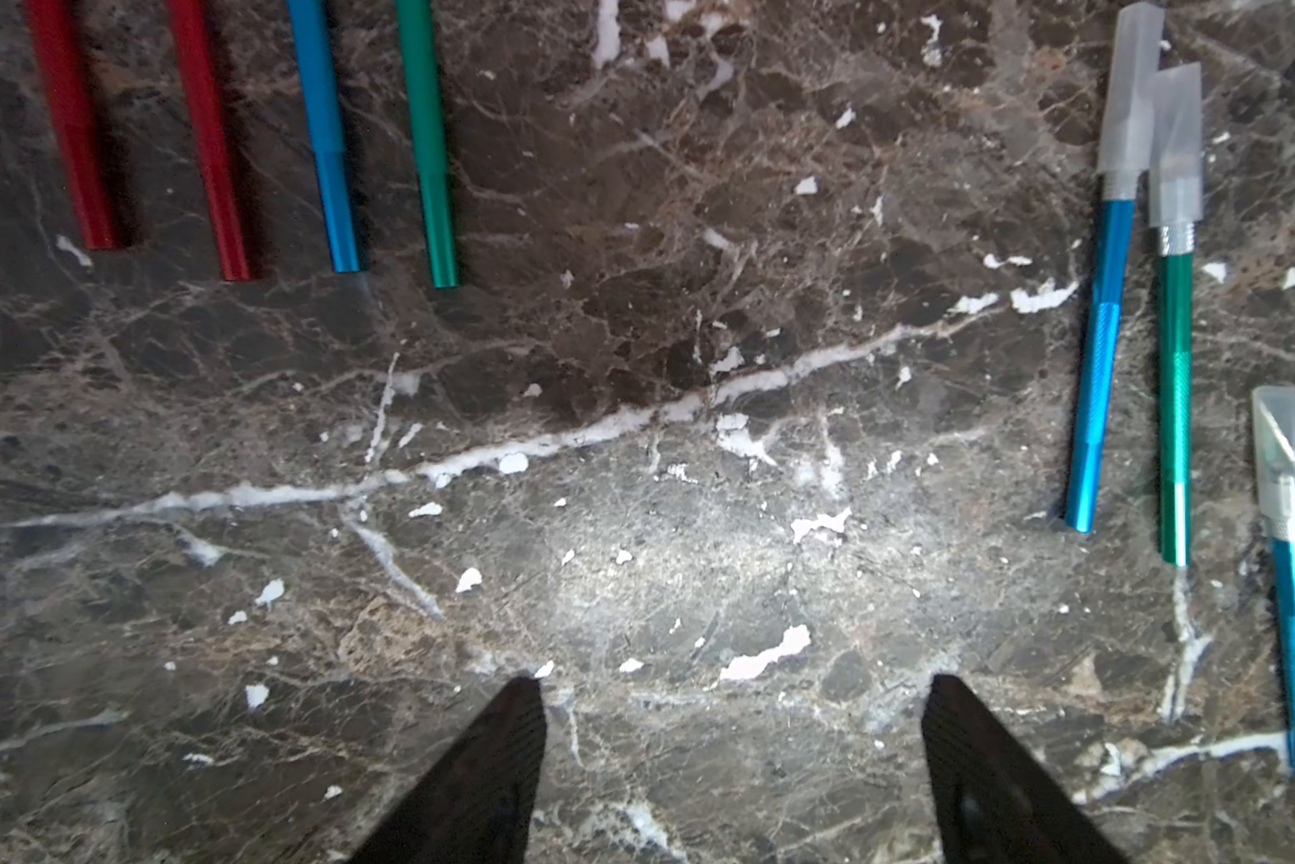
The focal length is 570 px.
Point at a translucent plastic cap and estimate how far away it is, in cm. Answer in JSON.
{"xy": [1279, 402], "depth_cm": 17.8}
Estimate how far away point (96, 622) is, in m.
0.159
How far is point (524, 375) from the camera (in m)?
0.161
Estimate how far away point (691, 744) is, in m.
0.184
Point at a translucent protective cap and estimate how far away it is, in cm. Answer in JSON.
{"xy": [1127, 114], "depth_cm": 15.7}
